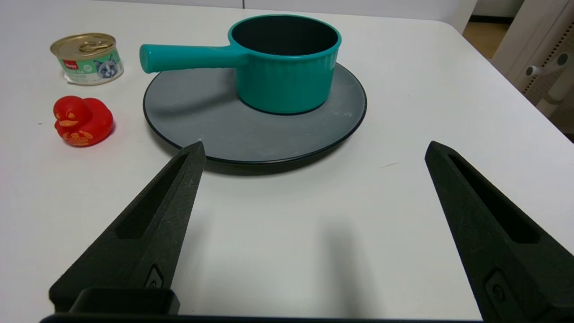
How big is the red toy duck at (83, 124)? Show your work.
Physical size ≈ 4.1 cm
Edge pixels: (83, 98), (83, 146)
Apparent size = 146 − 98 = 48 px
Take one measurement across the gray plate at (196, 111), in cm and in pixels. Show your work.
Physical size ≈ 20.2 cm
Edge pixels: (146, 119), (365, 112)
Apparent size = √((365 − 146)² + (119 − 112)²) = 219 px
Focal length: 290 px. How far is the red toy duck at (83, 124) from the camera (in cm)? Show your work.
Distance = focal length × physical size / apparent size = 290 × 4.1 / 48 = 24.8 cm
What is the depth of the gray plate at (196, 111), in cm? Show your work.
Distance = focal length × physical size / apparent size = 290 × 20.2 / 219 = 26.7 cm
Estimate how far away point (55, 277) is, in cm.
17.7
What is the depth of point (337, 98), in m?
0.318
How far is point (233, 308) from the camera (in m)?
0.168
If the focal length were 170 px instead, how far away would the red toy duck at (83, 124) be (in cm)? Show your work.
Distance = focal length × physical size / apparent size = 170 × 4.1 / 48 = 14.5 cm
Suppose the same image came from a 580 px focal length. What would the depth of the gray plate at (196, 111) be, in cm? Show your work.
Distance = focal length × physical size / apparent size = 580 × 20.2 / 219 = 53.5 cm
